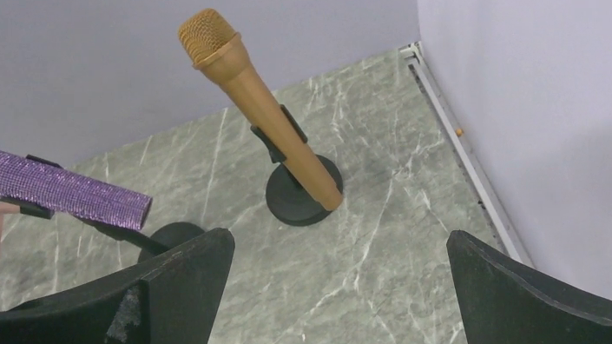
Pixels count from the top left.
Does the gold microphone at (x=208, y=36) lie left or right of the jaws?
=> left
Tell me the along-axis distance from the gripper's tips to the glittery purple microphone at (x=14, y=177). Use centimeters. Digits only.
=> 13.5
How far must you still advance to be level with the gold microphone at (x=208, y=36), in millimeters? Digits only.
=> 212
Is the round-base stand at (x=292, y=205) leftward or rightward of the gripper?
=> left
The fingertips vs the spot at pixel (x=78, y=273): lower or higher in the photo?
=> higher
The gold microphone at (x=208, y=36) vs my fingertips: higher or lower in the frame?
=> higher
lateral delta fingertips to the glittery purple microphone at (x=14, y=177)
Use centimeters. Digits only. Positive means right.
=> -29.3
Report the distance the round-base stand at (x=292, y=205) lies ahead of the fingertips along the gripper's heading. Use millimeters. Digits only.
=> 242
